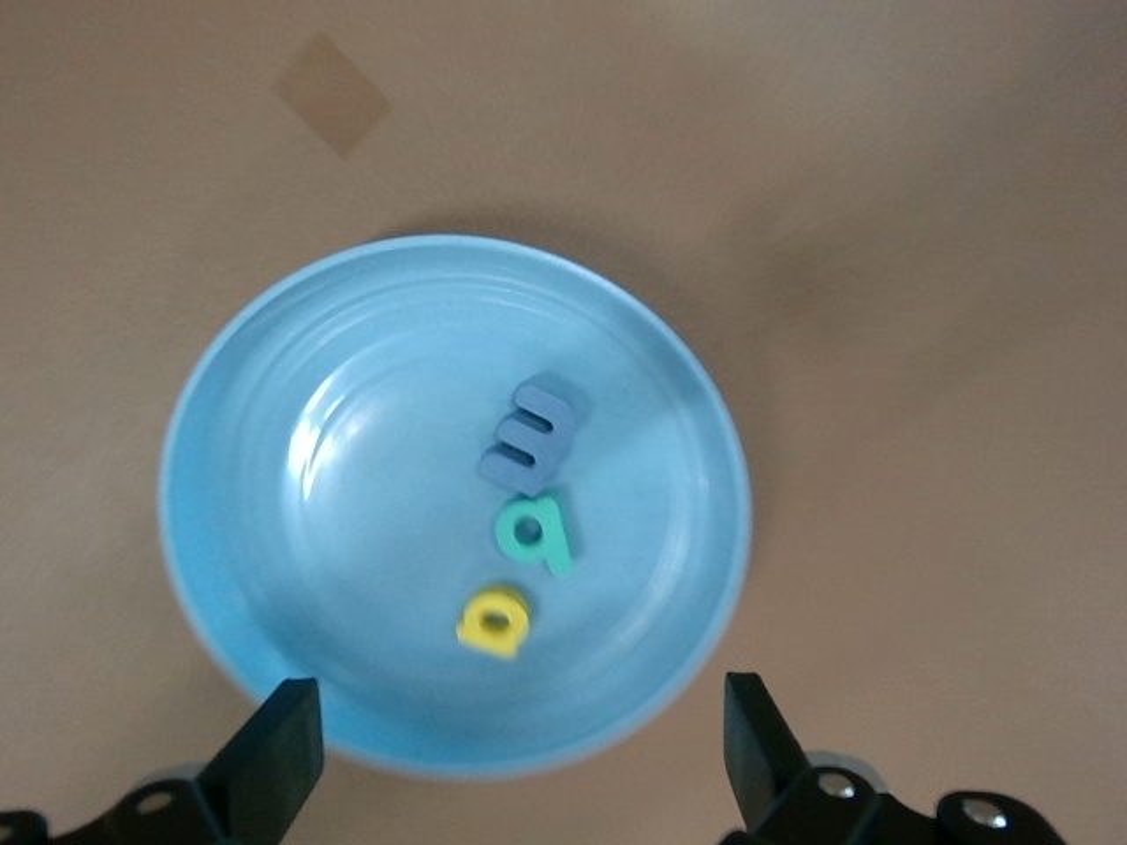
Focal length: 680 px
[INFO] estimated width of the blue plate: 196 mm
